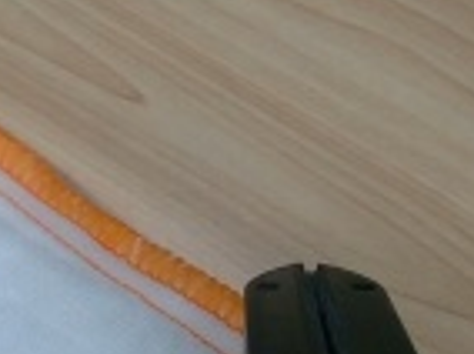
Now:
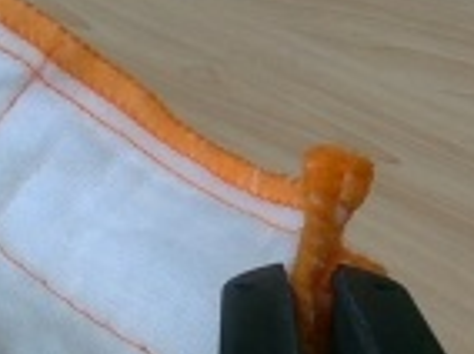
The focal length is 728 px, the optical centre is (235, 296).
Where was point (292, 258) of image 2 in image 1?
moved
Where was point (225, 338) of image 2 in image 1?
on the gripper
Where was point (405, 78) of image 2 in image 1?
out of view
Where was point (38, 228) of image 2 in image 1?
moved
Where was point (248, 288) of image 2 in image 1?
on the gripper
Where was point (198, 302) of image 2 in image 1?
moved
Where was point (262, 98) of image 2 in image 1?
out of view
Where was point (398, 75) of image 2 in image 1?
out of view
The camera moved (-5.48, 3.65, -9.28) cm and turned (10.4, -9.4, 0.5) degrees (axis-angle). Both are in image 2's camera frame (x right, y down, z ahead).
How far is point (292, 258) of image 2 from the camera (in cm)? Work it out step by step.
Match in image 1: it moved, so can't triangulate
Depth by eye ≈ 10.3 cm
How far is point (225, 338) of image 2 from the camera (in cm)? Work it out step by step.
Match in image 1: it moves with the camera, so can't triangulate
Depth by eye ≈ 8.3 cm
